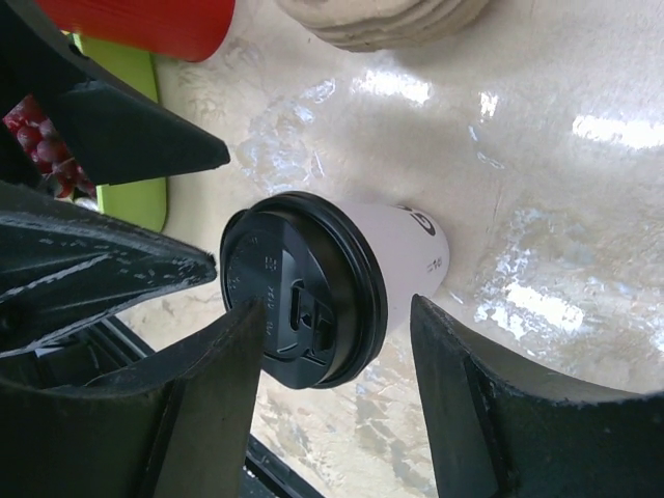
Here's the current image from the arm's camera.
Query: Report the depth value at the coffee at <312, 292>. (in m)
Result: ~0.159 meters
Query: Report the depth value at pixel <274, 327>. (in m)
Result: ~0.178 meters
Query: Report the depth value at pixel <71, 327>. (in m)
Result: ~0.146 meters
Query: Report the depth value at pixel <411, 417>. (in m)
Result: ~0.292 meters
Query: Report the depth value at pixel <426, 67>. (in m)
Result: ~0.244 meters
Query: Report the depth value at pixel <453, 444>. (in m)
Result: ~0.090 meters
